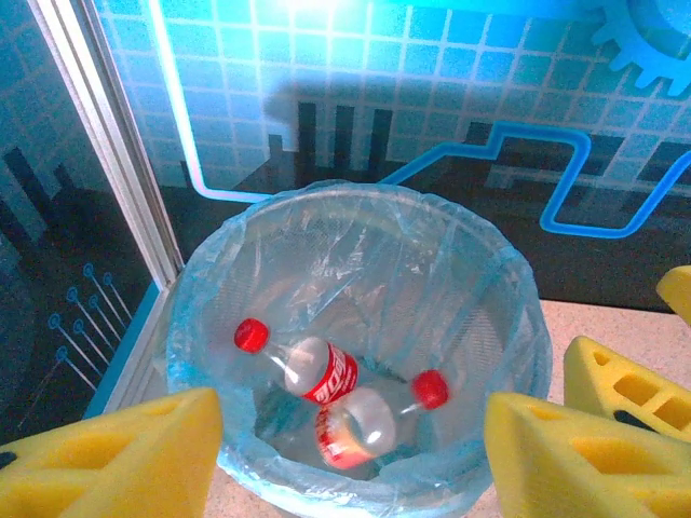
Of the two, pixel <323, 495> and pixel <498, 96>, the farther is pixel <498, 96>.
Pixel <527, 187> appears at a camera distance of 52.6 centimeters.
The depth of pixel <468, 172> is 51.8 centimeters.
